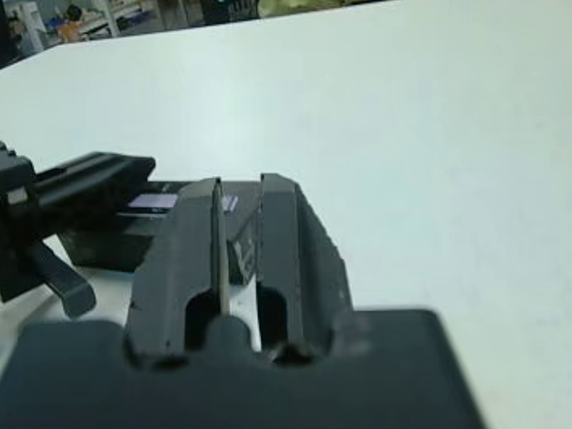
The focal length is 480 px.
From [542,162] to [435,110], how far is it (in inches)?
3.78

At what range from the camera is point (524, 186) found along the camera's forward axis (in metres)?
0.254

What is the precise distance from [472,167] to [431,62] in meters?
0.188

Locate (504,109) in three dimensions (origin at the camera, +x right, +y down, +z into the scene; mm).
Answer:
(144, -70, 332)

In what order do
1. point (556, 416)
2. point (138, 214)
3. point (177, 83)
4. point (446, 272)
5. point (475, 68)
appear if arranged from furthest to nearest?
1. point (177, 83)
2. point (475, 68)
3. point (138, 214)
4. point (446, 272)
5. point (556, 416)

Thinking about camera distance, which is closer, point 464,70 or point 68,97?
point 464,70

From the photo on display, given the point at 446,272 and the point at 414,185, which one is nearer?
the point at 446,272

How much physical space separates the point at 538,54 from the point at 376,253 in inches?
10.92

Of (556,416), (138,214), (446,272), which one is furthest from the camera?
(138,214)

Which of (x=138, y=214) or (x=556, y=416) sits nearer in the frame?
(x=556, y=416)

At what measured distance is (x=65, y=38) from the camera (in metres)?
3.601

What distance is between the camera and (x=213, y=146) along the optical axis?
0.368m

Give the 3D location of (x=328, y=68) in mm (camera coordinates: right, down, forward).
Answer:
(41, -142, 473)

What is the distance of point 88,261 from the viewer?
25.6 cm

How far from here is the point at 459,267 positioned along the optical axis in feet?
0.702

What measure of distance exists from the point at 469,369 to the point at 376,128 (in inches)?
8.10

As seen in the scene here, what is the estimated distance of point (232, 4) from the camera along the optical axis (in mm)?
3498

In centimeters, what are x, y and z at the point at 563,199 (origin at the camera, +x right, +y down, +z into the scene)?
(13.1, -0.7, 24.1)

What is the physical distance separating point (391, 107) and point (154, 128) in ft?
0.675

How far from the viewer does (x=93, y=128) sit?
0.458 m

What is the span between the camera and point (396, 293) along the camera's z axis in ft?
0.675

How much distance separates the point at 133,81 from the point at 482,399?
52.9 cm

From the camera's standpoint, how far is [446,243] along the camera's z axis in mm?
228
